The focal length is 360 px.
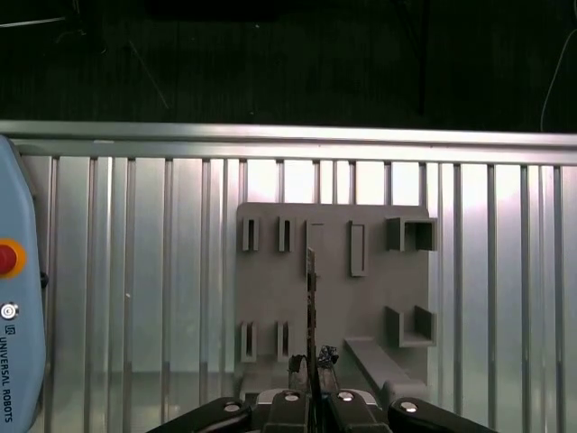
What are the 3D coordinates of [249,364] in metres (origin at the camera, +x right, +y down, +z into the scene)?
(-0.041, 0.151, 0.371)

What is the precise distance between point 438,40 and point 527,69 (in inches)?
13.32

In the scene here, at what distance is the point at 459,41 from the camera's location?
1.227m

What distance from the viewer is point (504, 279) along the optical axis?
395 millimetres

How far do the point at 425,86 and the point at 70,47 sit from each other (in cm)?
118.6

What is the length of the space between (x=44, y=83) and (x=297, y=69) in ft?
2.705

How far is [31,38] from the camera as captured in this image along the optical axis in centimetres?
114.2

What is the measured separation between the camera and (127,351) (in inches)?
14.64

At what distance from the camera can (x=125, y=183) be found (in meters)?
0.376

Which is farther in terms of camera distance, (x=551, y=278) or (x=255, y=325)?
(x=551, y=278)

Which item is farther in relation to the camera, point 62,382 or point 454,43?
point 454,43

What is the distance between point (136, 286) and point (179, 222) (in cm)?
8.1

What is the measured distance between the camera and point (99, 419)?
37.0cm

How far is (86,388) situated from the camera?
1.212ft

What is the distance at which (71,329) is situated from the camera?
36.9 cm

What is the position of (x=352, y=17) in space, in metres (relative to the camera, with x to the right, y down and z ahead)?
(0.215, -0.690, 1.204)

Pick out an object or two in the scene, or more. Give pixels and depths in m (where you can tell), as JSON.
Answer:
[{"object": "ram", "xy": [312, 297]}, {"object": "grey holder plate", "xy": [333, 316], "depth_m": 0.377}]

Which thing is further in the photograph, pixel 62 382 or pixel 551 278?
pixel 551 278
